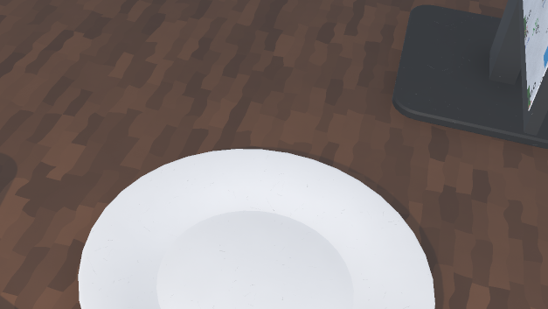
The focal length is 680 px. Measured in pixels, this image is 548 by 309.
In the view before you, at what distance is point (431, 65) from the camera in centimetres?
71.6

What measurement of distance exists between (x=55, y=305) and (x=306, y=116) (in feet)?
0.960

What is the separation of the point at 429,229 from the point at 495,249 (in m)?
0.051

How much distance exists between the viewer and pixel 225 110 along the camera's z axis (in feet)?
2.114

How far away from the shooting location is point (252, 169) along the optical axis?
1.843ft

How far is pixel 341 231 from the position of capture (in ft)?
1.746

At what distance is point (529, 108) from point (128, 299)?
0.958 feet

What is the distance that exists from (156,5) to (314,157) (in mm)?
297

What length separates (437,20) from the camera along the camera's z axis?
31.01 inches

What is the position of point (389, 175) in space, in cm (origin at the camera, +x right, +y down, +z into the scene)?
(10.0, 1.8, 59.8)

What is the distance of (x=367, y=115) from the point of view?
0.658m

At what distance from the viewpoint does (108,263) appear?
1.562 feet

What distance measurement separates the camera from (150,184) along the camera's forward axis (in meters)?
0.532

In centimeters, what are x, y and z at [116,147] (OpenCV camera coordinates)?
(-13.7, -0.6, 59.2)
